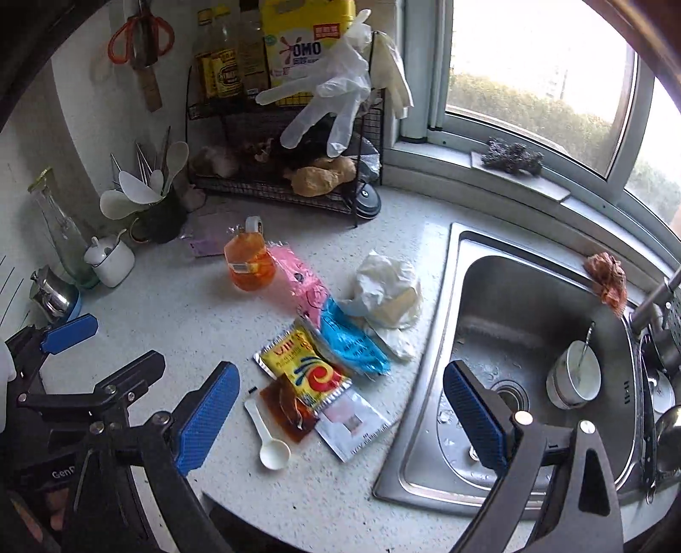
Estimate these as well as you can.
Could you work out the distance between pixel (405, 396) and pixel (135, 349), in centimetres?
36.5 cm.
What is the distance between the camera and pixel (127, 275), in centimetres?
37.1 cm.
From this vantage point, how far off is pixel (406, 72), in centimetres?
33.1 cm.
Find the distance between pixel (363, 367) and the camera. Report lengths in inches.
9.9 in.
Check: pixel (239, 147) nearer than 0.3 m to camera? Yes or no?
No.
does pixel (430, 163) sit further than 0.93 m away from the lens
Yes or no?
No.
